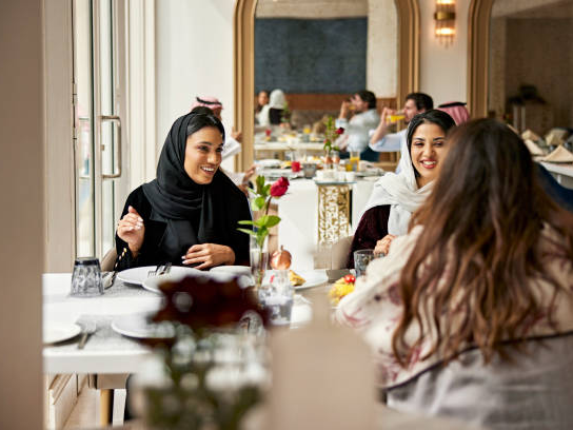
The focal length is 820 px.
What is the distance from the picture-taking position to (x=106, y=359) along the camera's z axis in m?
1.66

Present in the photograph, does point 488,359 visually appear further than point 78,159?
No

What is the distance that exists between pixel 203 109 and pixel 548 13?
501 centimetres

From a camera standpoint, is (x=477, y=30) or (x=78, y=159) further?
(x=477, y=30)

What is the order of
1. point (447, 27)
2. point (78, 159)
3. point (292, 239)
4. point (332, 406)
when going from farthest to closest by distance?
point (447, 27) > point (292, 239) > point (78, 159) > point (332, 406)

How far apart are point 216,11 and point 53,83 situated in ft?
14.9

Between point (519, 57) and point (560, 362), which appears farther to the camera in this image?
point (519, 57)

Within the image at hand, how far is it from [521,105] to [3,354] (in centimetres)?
760

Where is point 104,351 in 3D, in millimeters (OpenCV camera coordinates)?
(-373, 280, 1681)

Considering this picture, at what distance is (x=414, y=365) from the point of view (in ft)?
4.86

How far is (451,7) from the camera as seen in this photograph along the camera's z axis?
7.81 meters

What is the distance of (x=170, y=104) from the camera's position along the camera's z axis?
7495 mm

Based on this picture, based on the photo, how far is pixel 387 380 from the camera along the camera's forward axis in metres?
1.54

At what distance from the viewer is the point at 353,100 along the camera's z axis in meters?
7.89

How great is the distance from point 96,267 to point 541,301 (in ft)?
4.07

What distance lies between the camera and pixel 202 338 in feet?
3.09

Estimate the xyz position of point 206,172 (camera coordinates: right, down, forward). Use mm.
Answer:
(-302, -162, 3102)

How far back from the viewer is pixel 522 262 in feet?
4.64

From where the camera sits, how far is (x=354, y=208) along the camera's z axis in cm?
582

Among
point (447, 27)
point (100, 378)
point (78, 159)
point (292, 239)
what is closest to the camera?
point (100, 378)

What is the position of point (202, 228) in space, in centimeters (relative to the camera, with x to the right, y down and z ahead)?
(-31, 5, 307)

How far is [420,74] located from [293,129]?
1.34 m

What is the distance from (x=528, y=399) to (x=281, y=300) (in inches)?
26.2
